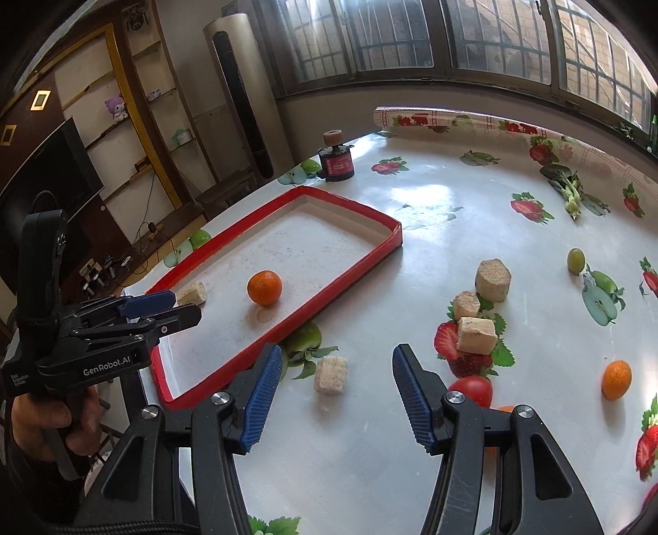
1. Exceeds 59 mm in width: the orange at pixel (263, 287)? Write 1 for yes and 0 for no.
0
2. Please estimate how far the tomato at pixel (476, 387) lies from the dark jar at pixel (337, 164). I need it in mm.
As the crow flies, the tomato at pixel (476, 387) to the dark jar at pixel (337, 164) is 401 mm.
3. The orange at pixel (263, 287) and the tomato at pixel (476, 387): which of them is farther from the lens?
Of the orange at pixel (263, 287) and the tomato at pixel (476, 387), the camera is farther from the orange.
